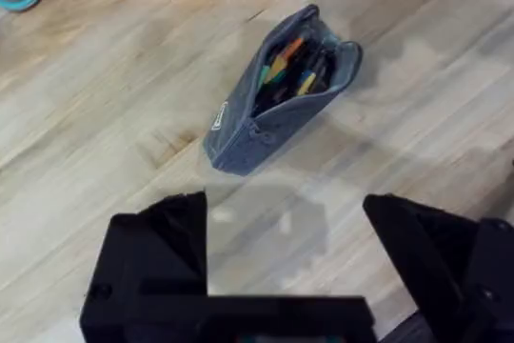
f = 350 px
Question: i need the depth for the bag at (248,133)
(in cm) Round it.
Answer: 40 cm.

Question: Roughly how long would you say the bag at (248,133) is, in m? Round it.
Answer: 0.23 m.

